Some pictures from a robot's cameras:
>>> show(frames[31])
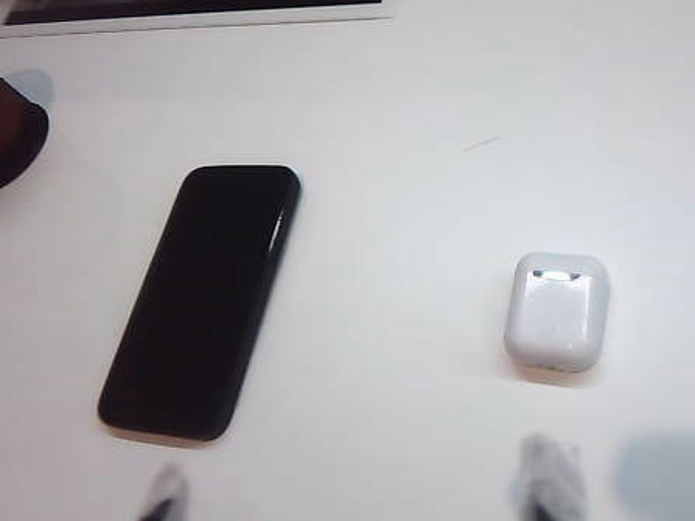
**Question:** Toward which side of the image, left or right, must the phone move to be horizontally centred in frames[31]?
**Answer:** right

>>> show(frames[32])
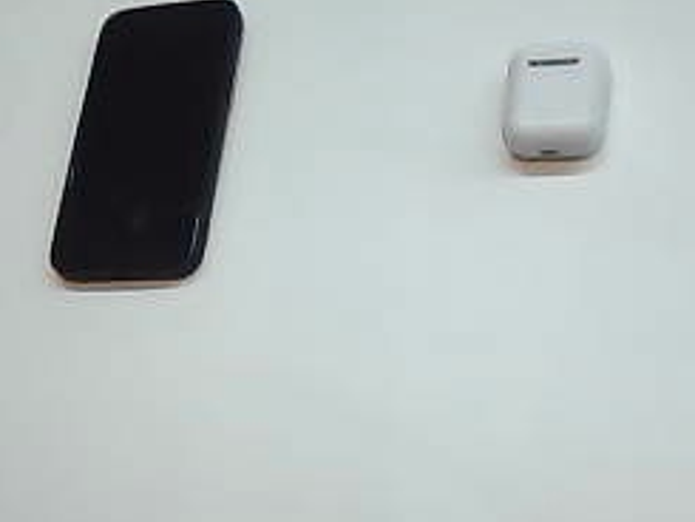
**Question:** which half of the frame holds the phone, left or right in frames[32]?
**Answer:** left

